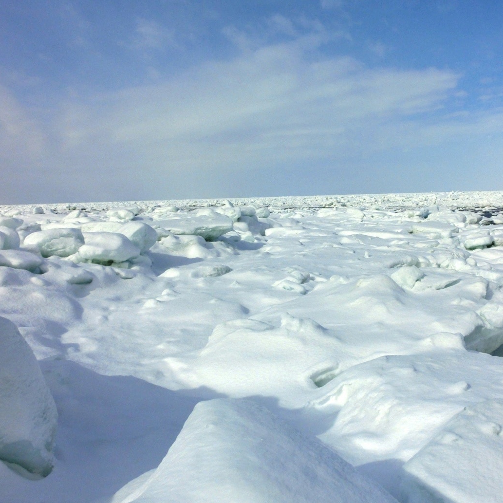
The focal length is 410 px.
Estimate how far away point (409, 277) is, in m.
4.48
